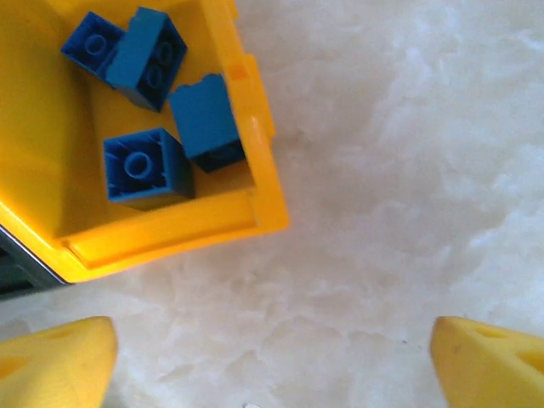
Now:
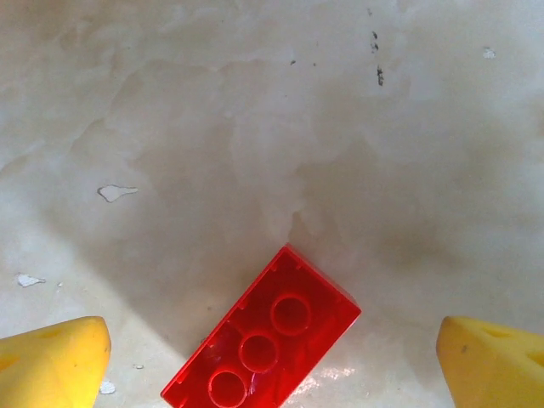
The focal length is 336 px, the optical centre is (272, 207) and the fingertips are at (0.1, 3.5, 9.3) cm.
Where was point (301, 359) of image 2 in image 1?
out of view
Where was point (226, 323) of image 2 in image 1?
out of view
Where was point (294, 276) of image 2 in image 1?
out of view
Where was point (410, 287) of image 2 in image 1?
out of view
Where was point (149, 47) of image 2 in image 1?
[298, 305]
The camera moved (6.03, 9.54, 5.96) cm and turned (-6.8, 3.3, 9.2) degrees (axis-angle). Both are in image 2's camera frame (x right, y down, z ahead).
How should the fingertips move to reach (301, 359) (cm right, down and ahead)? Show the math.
In image 1: out of view, so can't triangulate
Depth ≈ 10.7 cm
Right of the camera = (x - centre x) × depth / focal length = (301 - 272) × 10.7 / 336 = 0.9 cm
Down from the camera = (y - centre y) × depth / focal length = (359 - 207) × 10.7 / 336 = 4.8 cm
From the fingertips = (right, down, depth) - fingertips = (0.9, 4.8, 10.7) - (0.1, 3.5, 9.3) = (0.8, 1.3, 1.4) cm
Between the fingers? no
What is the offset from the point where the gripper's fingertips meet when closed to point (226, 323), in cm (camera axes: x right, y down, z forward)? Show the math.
In image 1: out of view, so can't triangulate
Depth ≈ 11.0 cm
Right of the camera = (x - centre x) × depth / focal length = (226 - 272) × 11.0 / 336 = -1.5 cm
Down from the camera = (y - centre y) × depth / focal length = (323 - 207) × 11.0 / 336 = 3.8 cm
From the fingertips = (right, down, depth) - fingertips = (-1.5, 3.8, 11.0) - (0.1, 3.5, 9.3) = (-1.6, 0.3, 1.7) cm
Between the fingers? maybe
